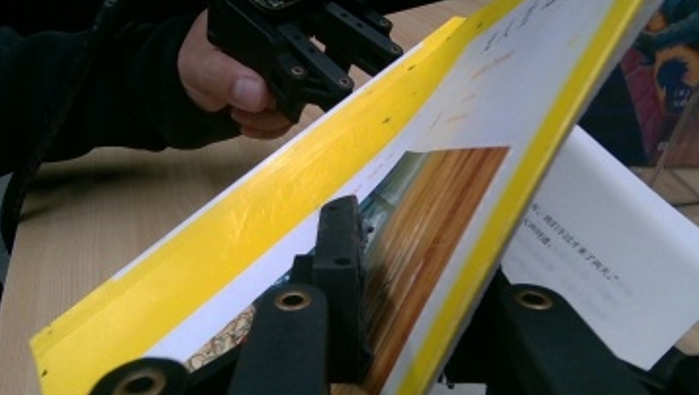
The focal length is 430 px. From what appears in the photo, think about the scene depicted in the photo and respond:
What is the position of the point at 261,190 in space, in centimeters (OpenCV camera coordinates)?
(-3.4, -0.3, 16.8)

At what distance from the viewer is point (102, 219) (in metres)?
0.313

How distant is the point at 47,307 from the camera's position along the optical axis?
10.03 inches

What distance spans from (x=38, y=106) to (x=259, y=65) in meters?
0.180

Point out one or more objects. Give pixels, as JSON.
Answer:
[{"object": "white page", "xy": [623, 261]}]

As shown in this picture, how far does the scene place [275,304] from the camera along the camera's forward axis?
0.068m

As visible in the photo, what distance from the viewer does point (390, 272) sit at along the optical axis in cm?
8.4

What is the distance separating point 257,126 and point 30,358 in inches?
7.06

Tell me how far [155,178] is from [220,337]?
0.266 meters

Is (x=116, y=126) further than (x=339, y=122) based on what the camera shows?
Yes

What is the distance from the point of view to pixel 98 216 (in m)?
0.316

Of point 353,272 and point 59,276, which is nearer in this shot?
point 353,272

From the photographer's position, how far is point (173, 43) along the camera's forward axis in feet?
0.799

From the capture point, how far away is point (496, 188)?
6.8 centimetres

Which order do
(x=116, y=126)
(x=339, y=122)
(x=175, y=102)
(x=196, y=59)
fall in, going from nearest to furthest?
(x=339, y=122) < (x=196, y=59) < (x=175, y=102) < (x=116, y=126)

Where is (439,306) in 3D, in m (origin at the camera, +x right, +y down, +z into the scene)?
(0.014, 0.017, 0.065)

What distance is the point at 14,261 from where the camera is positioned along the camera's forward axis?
289 millimetres

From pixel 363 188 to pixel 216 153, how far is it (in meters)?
0.252
